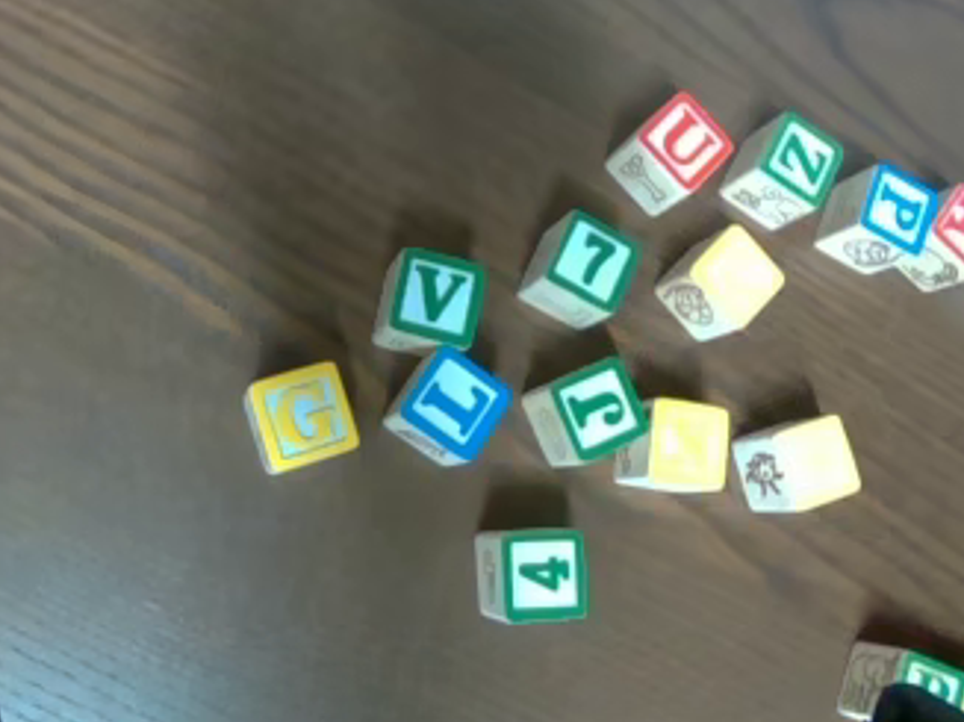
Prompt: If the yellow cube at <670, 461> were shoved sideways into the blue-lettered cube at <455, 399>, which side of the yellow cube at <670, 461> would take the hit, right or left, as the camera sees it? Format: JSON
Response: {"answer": "left"}

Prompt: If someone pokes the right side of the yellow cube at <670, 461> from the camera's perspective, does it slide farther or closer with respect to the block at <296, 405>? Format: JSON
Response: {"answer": "closer"}

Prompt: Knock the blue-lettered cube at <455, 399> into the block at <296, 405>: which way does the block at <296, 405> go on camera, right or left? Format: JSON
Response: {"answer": "left"}

